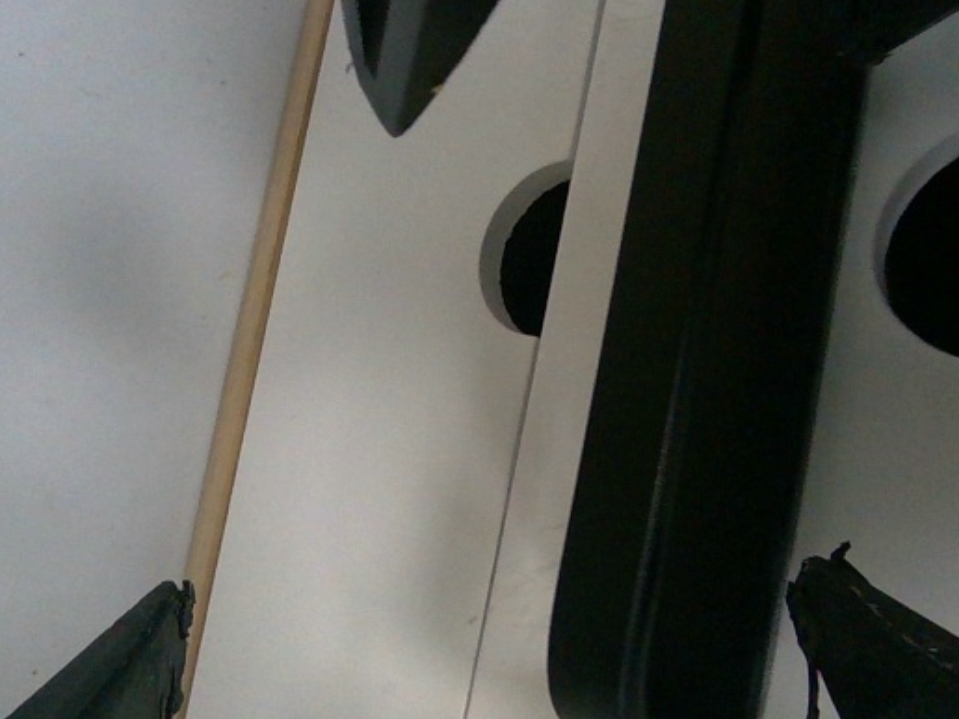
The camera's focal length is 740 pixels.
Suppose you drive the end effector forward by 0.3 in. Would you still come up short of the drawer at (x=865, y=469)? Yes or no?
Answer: Yes
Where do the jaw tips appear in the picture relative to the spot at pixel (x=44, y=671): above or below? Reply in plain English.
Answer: The jaw tips appear above the spot at pixel (x=44, y=671) in the picture.
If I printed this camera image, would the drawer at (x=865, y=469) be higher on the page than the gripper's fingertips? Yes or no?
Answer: Yes.
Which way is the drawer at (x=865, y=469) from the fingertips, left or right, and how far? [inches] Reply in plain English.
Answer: Roughly 2.5 in to the right.
